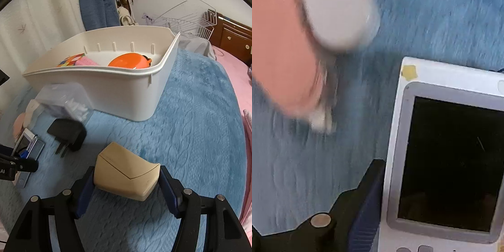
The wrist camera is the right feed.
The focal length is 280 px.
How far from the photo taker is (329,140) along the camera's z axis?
13.4 centimetres

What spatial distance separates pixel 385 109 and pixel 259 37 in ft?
0.231

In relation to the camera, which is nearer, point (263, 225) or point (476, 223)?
point (476, 223)

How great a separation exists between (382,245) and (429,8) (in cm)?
10.3

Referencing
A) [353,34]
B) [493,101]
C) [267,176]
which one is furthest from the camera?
[267,176]

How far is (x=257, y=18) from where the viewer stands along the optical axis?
0.120 metres

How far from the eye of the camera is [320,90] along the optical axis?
0.382 ft

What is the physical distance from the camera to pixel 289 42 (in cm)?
11.7

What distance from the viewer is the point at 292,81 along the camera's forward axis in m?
0.119

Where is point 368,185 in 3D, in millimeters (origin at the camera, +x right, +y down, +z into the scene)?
(-4, 21, 99)

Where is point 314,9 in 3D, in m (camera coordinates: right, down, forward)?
(-0.030, -0.048, 0.111)

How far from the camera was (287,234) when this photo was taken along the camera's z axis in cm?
8.4

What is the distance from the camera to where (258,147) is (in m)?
0.147

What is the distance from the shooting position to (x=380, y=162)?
4.38 inches

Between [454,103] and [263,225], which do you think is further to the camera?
[263,225]

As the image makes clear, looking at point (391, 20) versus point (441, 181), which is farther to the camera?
point (391, 20)

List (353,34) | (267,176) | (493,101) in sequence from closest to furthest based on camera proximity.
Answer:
1. (493,101)
2. (353,34)
3. (267,176)

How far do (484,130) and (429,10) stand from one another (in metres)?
0.060

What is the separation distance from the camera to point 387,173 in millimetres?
101

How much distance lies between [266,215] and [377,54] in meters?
0.114

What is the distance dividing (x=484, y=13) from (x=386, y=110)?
0.201 feet

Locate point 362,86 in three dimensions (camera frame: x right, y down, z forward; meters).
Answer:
(-0.007, -0.018, 0.126)

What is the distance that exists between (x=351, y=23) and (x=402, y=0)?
0.089ft
